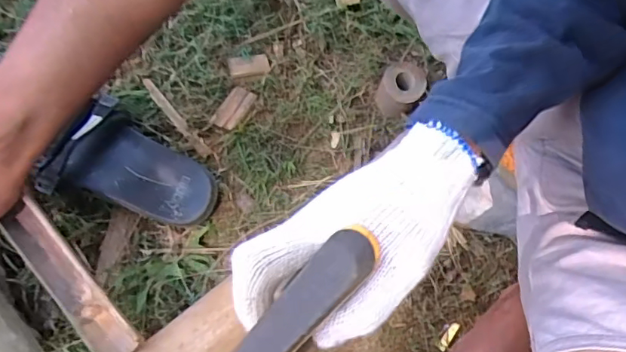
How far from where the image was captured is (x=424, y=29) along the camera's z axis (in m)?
0.495

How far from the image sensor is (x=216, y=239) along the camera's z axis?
2.173 ft

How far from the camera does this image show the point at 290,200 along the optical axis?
68.5cm

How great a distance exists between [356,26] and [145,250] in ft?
1.413

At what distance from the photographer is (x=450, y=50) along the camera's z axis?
0.484m

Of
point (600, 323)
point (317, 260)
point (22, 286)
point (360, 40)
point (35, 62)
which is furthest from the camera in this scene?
point (360, 40)

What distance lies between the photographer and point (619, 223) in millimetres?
323

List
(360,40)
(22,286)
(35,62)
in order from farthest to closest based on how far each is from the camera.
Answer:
(360,40) → (22,286) → (35,62)

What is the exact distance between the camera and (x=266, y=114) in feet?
2.369

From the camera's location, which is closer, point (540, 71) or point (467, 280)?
point (540, 71)

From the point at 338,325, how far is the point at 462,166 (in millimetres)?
114

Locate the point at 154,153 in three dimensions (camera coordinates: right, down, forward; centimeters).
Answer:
(-19.7, -2.9, 67.0)

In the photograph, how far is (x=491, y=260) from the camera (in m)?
0.656

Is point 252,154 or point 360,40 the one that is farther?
point 360,40

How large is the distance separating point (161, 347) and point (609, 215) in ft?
1.274

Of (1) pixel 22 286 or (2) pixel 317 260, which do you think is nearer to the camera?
(2) pixel 317 260

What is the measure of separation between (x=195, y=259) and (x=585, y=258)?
44.0 centimetres

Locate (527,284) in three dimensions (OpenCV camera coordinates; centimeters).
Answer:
(16.2, 8.2, 39.0)

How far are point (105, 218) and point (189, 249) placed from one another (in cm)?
11.2

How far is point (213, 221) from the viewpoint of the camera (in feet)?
2.218

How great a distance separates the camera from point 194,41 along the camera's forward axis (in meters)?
0.741

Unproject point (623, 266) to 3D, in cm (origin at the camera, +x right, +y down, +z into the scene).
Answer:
(20.8, 6.1, 34.2)

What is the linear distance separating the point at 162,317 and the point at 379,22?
501mm
